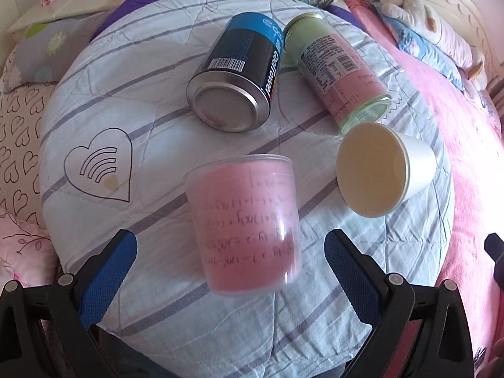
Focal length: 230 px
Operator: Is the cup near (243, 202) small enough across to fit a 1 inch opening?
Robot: No.
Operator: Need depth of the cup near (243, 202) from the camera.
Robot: Around 4.2 inches.
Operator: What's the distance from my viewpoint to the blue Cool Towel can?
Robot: Around 5.7 inches.
